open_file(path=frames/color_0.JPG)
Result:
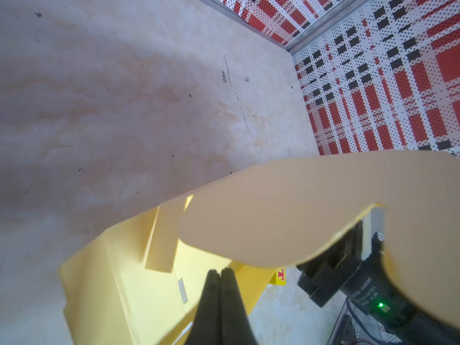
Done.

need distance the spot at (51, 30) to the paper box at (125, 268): 23.6 centimetres
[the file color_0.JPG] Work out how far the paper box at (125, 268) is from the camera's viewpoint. 12.9 centimetres
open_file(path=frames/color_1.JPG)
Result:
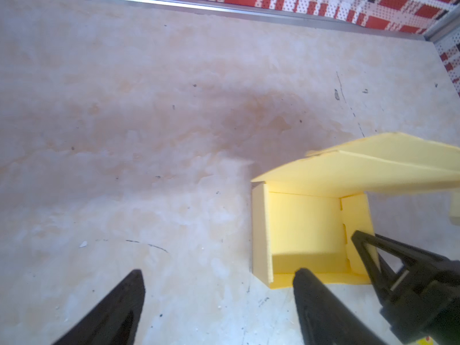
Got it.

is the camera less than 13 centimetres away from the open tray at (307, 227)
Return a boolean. false
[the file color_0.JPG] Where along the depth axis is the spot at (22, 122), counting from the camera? 16.0 centimetres
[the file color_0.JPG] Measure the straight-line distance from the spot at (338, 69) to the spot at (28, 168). 76.4 centimetres
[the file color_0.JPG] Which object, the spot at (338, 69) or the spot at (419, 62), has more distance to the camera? the spot at (338, 69)
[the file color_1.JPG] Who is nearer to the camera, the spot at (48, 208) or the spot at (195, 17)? the spot at (48, 208)
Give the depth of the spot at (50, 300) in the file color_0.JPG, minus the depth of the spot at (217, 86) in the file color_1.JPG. -14.7 centimetres
